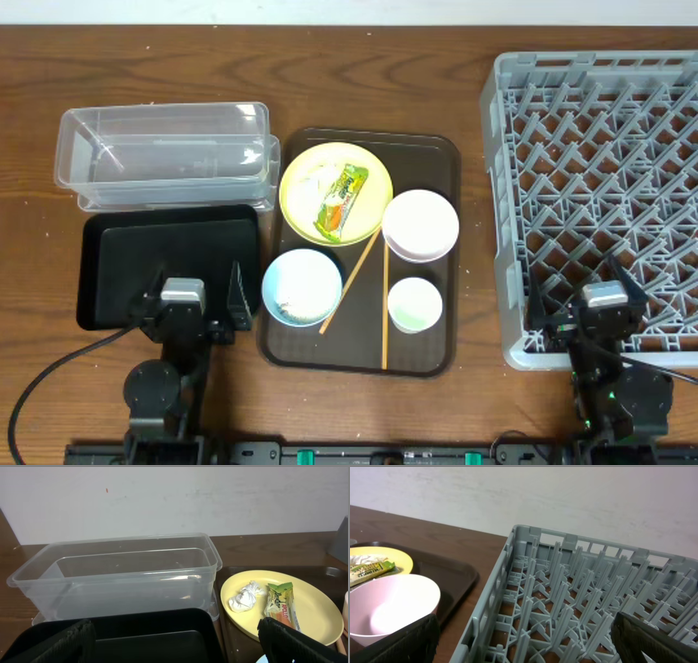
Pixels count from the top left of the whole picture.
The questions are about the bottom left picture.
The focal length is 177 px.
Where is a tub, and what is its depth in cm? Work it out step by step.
Position in the image: (120, 576)
Endpoints: (9, 584), (218, 570)
Size in pixels = sqrt((218 - 9)^2 + (584 - 570)^2) = 209 px
Real size: about 30.0 cm
Depth = focal length * real size / size in pixels = 177 * 30.0 / 209 = 25.4 cm
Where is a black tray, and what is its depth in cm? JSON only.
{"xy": [147, 636], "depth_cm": 27.8}
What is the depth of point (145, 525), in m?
0.579
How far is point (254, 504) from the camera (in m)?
0.551
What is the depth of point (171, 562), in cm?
39.1
